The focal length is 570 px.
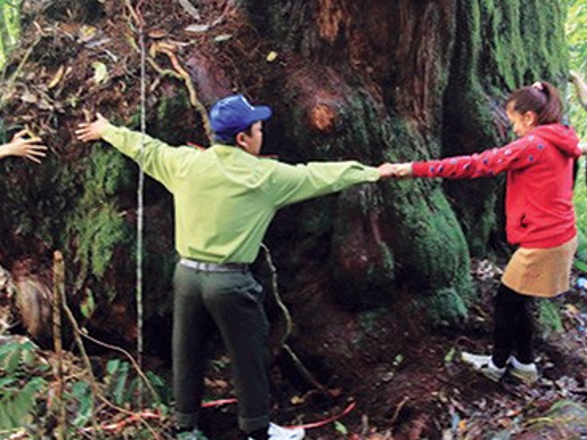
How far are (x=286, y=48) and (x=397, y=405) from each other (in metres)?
2.79

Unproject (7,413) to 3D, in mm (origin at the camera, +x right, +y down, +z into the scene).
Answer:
(-1690, 1140, 3397)

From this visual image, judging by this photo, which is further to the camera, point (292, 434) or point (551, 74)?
point (551, 74)

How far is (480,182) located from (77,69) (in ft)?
11.6

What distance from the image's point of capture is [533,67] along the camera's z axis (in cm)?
576

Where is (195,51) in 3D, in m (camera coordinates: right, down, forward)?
(-0.74, -1.27, 4.20)

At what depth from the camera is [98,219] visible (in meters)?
4.22

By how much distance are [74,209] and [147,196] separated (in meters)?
0.62

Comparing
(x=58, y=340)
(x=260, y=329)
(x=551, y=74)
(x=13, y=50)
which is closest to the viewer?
(x=58, y=340)

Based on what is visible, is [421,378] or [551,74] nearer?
[421,378]

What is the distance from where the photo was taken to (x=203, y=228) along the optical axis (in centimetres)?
362

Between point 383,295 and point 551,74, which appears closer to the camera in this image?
point 383,295

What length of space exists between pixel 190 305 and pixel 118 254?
0.78 meters

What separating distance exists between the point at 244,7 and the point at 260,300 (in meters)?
2.25

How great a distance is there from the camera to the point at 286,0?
4.28m

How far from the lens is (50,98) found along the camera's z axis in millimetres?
4167

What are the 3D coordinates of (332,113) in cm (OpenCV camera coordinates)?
(29, -78, 413)

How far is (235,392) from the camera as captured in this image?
4017 mm

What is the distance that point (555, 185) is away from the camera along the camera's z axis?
3894mm

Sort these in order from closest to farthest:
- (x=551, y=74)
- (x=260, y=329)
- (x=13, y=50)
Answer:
(x=260, y=329) < (x=13, y=50) < (x=551, y=74)

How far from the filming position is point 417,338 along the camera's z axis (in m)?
4.46

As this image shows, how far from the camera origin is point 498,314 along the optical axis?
167 inches

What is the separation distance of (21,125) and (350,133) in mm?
2452
